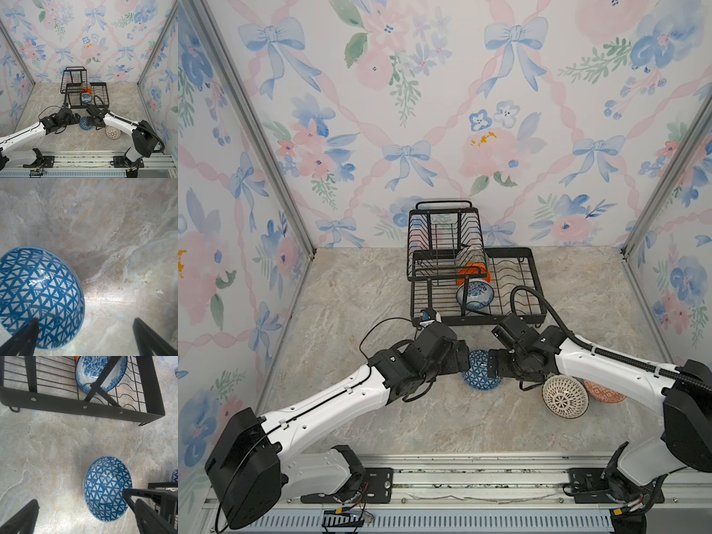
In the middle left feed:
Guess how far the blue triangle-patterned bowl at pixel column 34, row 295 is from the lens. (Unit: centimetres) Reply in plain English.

It's about 15.8 centimeters away.

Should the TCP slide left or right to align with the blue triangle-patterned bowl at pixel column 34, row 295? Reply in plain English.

Left, as far as I can tell.

